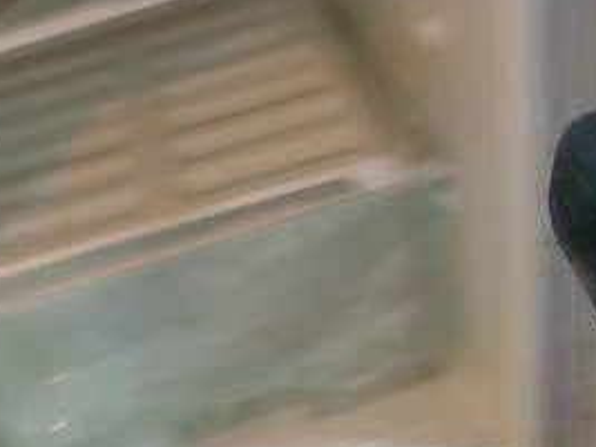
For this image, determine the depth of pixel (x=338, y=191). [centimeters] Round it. 60 cm
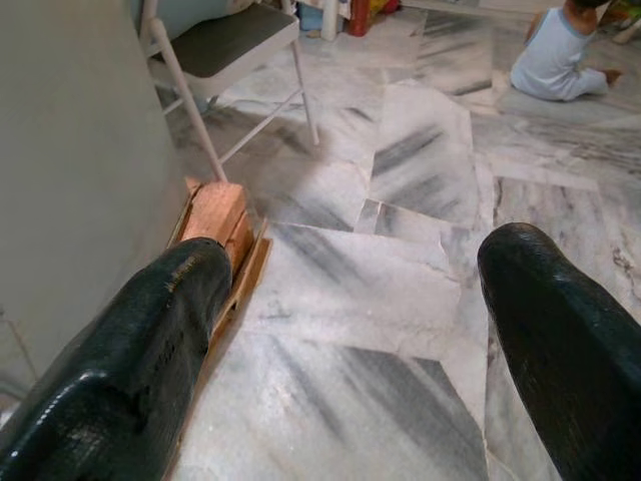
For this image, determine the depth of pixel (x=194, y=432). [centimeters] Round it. 77 cm
